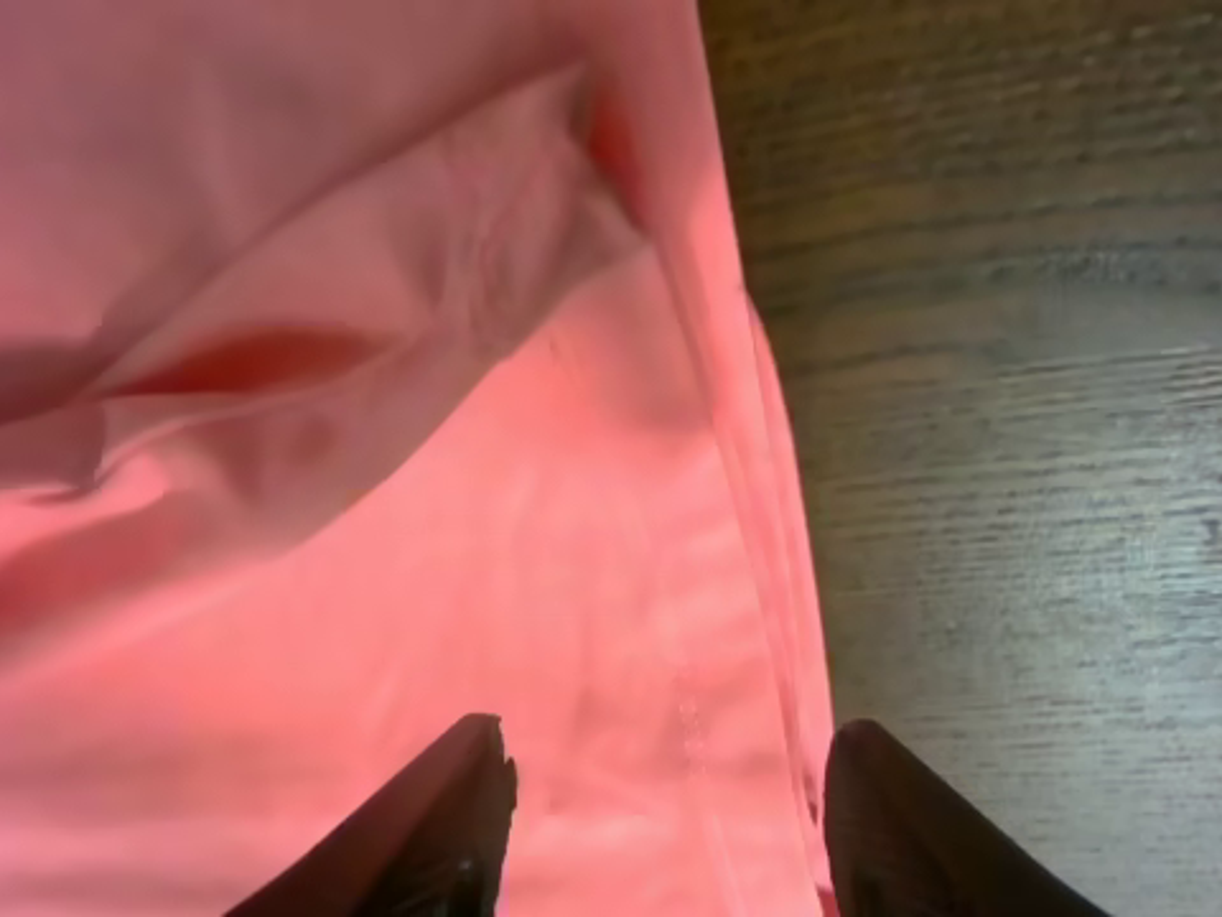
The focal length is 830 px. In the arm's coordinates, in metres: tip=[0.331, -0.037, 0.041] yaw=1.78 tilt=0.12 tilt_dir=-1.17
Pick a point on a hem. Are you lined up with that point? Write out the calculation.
Hem: at (739, 587)
Going straight down, the gripper lands at: (702, 534)
Error right in the picture ~ 0.007 m
Error up in the picture ~ -0.010 m
Picture right, in the arm's axes = (cos(yaw), sin(yaw)) = (cos(1.78), sin(1.78)) = (-0.208, 0.978)
Picture up, in the arm's axes = (-sin(yaw), cos(yaw)) = (-0.978, -0.208)
Move = error right * picture right + error up * picture up = 0.007 * (-0.208, 0.978) + (-0.010) * (-0.978, -0.208) = (0.008, 0.009) m
Goal = tip + move = (0.331, -0.037) + (0.008, 0.009) = (0.339, -0.028) m
Length of the move = sqrt(0.008**2 + 0.009**2) = 0.012 m
Lined up (within 0.02 m)? 0.012 < 0.02, so yes
